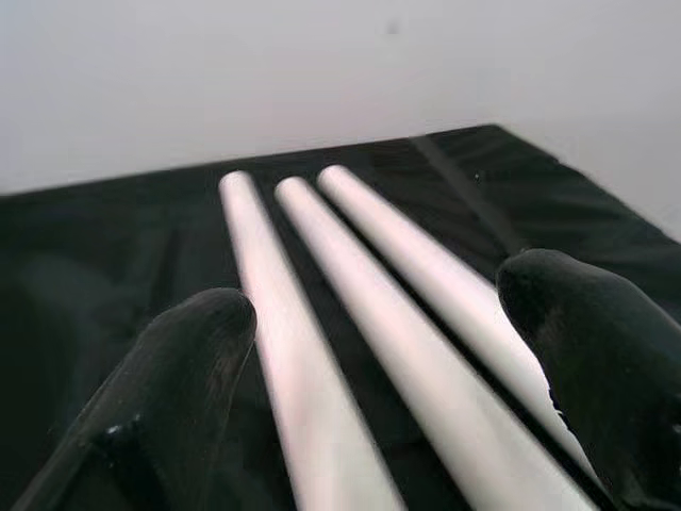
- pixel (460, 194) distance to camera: 37.9 centimetres
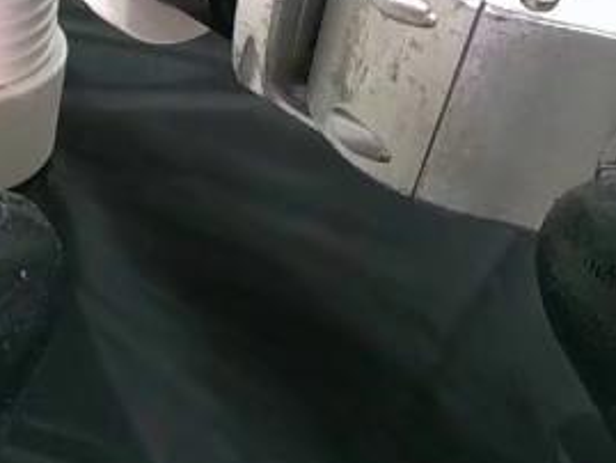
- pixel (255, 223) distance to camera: 29.8 centimetres
